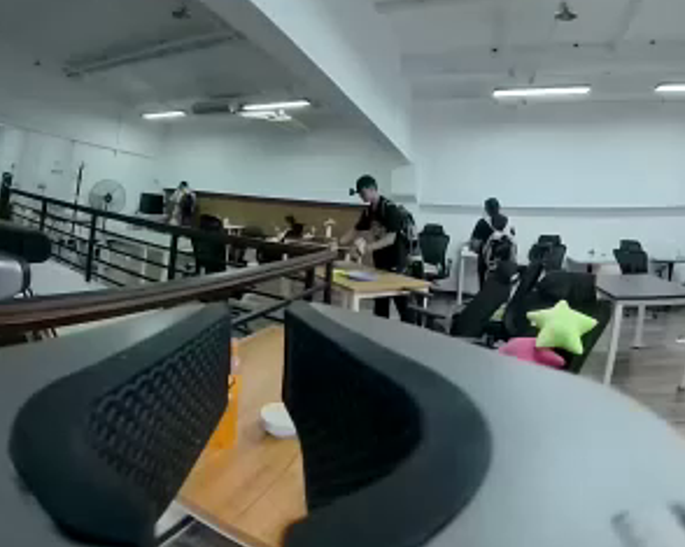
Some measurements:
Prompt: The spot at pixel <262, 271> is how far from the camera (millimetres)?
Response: I'd estimate 1742 mm.

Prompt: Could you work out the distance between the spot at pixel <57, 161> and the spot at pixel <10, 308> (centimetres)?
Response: Roughly 607.1 cm.

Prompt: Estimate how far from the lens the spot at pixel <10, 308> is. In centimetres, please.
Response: Estimated at 68.5 cm.

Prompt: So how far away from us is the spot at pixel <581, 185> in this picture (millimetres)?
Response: Close to 5361 mm.

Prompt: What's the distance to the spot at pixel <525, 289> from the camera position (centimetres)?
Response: Looks like 312.0 cm.

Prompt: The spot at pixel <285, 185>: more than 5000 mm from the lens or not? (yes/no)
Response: yes

